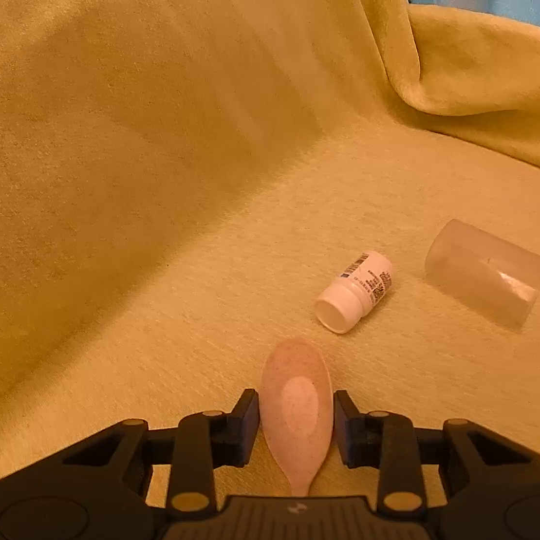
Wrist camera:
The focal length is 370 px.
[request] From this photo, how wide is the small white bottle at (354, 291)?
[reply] 2.6 cm
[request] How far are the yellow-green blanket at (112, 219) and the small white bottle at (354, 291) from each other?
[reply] 15.3 cm
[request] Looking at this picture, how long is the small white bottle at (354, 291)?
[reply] 5.2 cm
